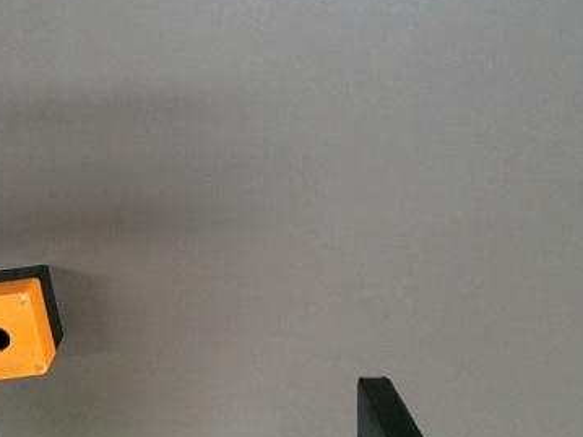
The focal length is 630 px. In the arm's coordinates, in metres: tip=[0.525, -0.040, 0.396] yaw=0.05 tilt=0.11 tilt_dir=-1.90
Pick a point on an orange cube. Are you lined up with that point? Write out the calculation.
Orange cube: pixel (7, 325)
Going straight down, the gripper lands at: (216, 131)
Error right in the picture ≈ -0.178 m
Error up in the picture ≈ -0.156 m
Picture right, in the arm's axes = (cos(yaw), sin(yaw)) = (cos(0.05), sin(0.05)) = (0.999, 0.050)
Picture up, in the arm's axes = (-sin(yaw), cos(yaw)) = (-0.050, 0.999)
Move = error right × picture right + error up × picture up = -0.178 × (0.999, 0.050) + (-0.156) × (-0.050, 0.999) = (-0.170, -0.165) m
Target = tip + move = (0.525, -0.040) + (-0.170, -0.165) = (0.355, -0.205) m
Distance to move = √((-0.170)² + (-0.165)²) = 0.237 m
Lined up (within 0.02 m)? 0.237 ≥ 0.02, so no
